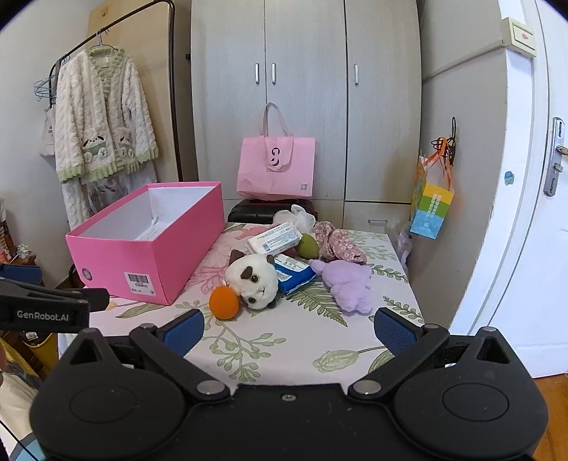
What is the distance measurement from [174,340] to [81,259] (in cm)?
39.1

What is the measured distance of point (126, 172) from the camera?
106.9 centimetres

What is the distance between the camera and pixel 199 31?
849mm

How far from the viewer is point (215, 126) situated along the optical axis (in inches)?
42.58

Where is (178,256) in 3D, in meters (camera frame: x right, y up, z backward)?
(-0.167, -0.010, -0.380)

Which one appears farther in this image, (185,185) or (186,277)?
(185,185)

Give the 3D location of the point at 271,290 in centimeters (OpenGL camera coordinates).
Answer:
(-2.2, -5.3, -34.3)

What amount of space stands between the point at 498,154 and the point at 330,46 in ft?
2.706

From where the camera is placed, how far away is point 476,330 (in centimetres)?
69.1

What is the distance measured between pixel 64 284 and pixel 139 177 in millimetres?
916

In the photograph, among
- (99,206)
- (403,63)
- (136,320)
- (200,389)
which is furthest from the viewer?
(99,206)

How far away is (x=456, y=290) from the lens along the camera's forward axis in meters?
0.700

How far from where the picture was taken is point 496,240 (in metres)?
0.550

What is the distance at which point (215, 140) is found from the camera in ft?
3.655

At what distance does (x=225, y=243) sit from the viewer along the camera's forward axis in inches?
21.08

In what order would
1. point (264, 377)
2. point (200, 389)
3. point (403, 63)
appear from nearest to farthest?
point (200, 389) → point (264, 377) → point (403, 63)

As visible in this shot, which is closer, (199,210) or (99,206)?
(199,210)

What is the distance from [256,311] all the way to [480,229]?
62.6 cm

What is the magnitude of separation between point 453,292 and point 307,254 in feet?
1.869

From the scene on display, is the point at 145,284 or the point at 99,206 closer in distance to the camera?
the point at 145,284

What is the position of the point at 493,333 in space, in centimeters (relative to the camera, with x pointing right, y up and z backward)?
(7.4, -3.0, -7.0)

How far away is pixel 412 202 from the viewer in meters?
0.925

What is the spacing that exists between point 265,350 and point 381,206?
1086mm
